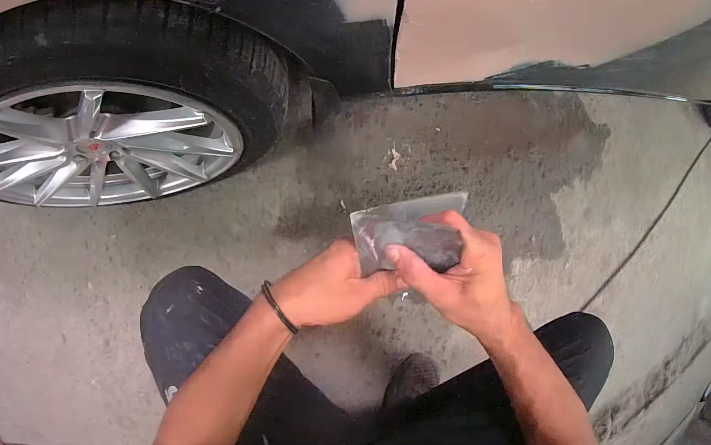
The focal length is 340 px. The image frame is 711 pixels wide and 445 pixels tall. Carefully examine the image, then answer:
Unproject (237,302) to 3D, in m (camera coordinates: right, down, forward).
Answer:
(-0.144, 0.097, 0.386)

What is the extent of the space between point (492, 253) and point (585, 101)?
0.956m

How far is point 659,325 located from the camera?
2.817ft

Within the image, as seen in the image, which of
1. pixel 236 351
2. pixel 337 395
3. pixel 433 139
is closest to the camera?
pixel 236 351

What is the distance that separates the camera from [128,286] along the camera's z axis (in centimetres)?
64.0

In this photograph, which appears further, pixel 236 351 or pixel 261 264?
pixel 261 264

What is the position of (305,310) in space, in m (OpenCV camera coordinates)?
(-0.046, 0.081, 0.302)

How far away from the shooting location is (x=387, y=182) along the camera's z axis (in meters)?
0.734

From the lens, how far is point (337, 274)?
0.306 metres

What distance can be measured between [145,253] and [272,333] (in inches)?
21.04

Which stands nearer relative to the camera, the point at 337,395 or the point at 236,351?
the point at 236,351

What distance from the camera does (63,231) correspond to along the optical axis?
60.0 cm

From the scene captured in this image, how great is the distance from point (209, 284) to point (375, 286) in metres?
0.209

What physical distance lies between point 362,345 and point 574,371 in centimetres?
44.9

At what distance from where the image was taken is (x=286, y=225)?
697 mm

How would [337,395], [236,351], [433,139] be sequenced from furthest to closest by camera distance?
[433,139] → [337,395] → [236,351]

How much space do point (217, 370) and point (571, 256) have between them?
2.951 feet

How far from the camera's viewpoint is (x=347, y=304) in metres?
0.309

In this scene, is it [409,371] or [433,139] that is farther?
[433,139]

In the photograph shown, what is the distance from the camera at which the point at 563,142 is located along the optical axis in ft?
2.705

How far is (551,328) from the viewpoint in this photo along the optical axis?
15.17 inches

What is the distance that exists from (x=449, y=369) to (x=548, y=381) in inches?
17.94

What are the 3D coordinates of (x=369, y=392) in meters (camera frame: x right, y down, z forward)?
(0.029, 0.371, 0.670)
